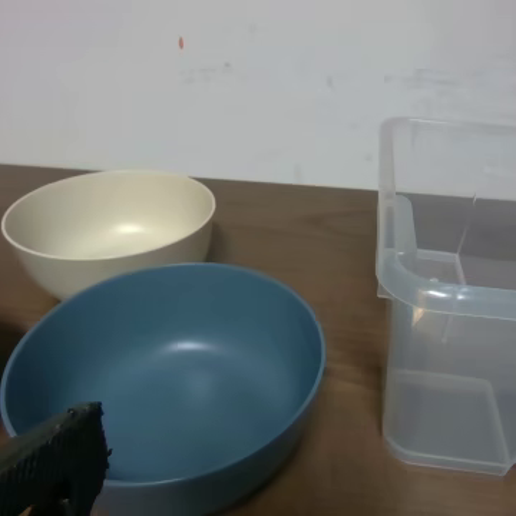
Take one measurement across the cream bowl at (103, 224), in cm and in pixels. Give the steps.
Real span ~ 16.1 cm
Opposite edges: (15, 252), (213, 197)
Span in the image = sqrt((213 - 15)**2 + (252 - 197)**2) = 205 px
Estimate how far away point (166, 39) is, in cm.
53.7
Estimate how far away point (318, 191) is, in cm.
60.3
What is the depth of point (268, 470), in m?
0.231
